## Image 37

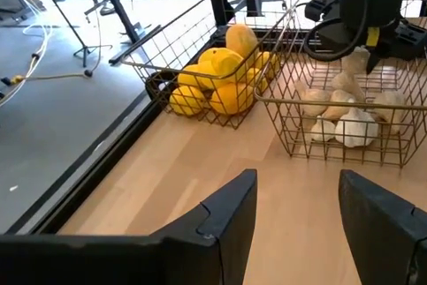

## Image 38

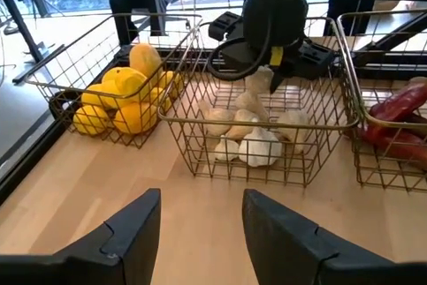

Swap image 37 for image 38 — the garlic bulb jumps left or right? Left.
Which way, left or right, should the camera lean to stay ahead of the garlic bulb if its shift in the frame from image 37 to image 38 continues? Left.
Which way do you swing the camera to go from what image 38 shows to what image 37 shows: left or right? Left.
